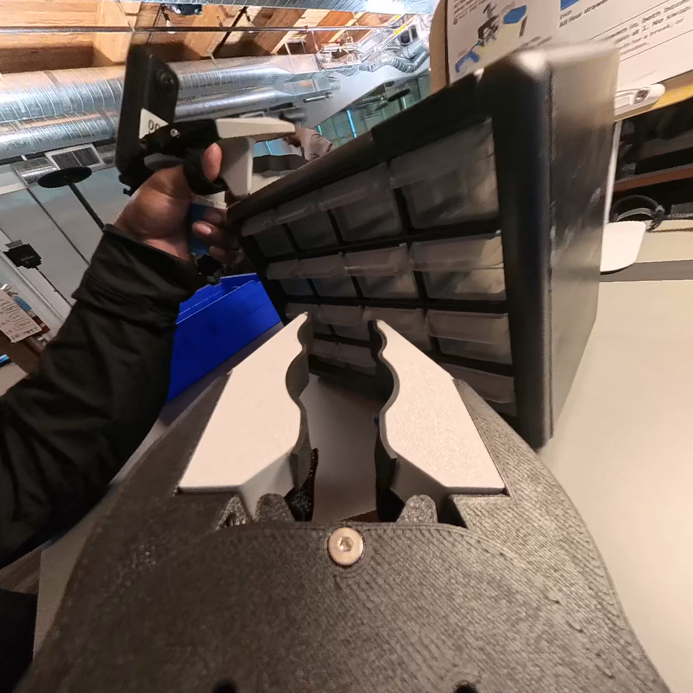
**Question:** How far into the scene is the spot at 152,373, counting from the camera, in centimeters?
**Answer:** 32.2

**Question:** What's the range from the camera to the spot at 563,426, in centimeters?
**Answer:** 21.1

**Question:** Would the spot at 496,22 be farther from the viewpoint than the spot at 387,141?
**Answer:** Yes.

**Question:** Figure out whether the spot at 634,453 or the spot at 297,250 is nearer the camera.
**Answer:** spot at 634,453

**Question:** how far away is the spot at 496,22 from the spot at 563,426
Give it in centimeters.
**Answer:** 52.7

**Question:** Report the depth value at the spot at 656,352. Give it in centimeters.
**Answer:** 23.4

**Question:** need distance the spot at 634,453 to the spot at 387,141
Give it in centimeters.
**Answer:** 23.3

